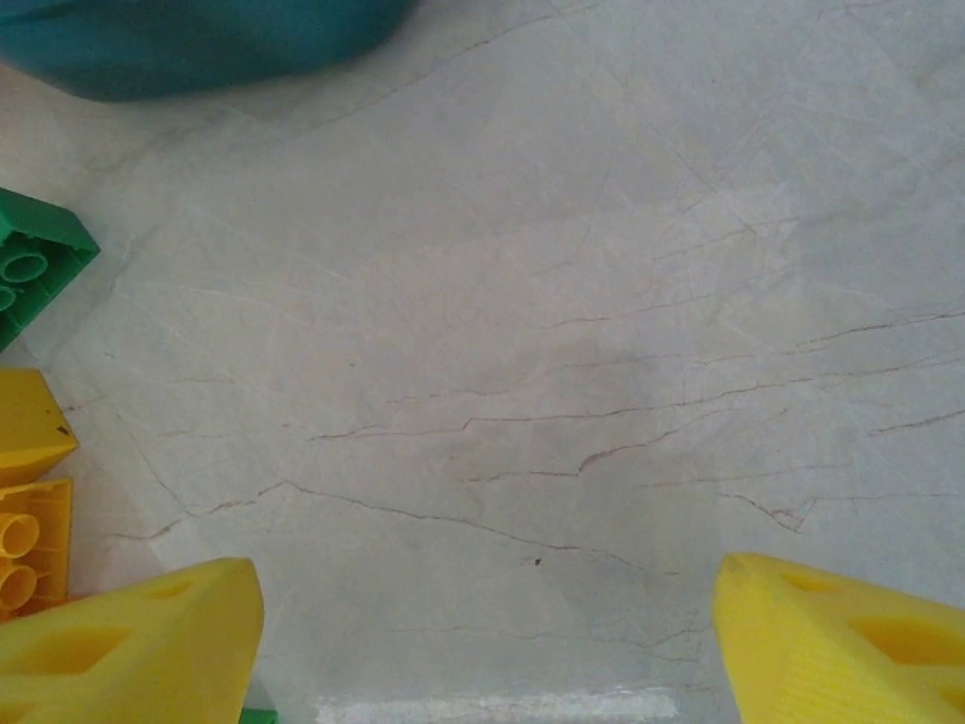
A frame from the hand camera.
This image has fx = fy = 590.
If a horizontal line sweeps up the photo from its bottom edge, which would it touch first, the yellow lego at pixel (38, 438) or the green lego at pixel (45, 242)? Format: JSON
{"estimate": "the yellow lego"}
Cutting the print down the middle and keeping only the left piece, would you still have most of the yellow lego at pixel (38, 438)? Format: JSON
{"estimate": "yes"}
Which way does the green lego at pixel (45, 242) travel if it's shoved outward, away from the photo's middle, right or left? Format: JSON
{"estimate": "left"}
